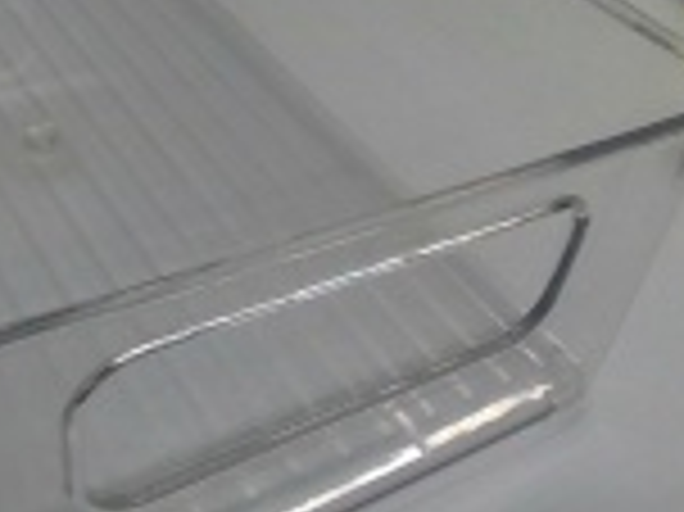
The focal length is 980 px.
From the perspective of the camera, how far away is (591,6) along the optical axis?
0.19 meters

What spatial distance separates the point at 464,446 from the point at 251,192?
0.09 meters

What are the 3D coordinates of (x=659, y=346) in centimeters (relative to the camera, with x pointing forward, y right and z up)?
(23.1, 7.5, -2.1)

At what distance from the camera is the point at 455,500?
190 mm

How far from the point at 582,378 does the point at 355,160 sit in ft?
0.30

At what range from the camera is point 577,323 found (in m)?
0.19

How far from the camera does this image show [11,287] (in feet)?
0.70

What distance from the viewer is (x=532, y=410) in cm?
20.3

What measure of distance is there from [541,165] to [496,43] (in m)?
0.08

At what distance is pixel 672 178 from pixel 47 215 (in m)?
0.14

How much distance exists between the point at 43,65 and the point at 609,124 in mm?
165

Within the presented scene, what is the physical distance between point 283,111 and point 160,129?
0.117ft

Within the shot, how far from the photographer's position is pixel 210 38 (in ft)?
0.99

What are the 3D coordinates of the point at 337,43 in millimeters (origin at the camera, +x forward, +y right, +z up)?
(264, -1, 57)

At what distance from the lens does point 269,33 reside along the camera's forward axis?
294mm

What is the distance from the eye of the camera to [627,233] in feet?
0.56

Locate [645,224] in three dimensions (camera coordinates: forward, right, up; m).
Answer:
(0.172, 0.053, 0.006)

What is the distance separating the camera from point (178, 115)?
10.64 inches
